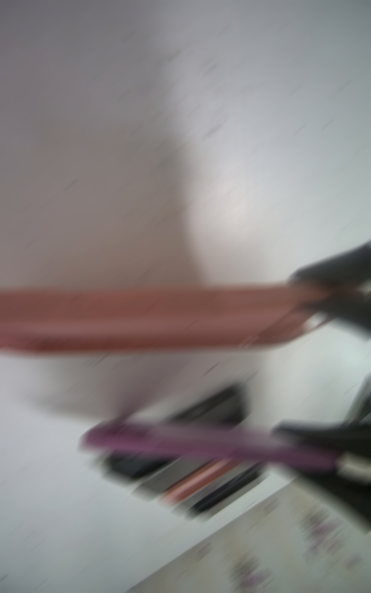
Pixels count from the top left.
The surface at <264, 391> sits 267 mm from the camera.
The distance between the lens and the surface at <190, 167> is 107 mm.
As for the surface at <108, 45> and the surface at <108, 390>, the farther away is the surface at <108, 390>.
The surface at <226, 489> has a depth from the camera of 392 mm.
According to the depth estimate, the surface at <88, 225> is 103 mm from the camera.
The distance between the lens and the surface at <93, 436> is 126 mm.
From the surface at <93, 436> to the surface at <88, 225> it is 123 mm.
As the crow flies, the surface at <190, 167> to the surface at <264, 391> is 266 mm.
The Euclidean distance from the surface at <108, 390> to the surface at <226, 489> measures 395 mm.
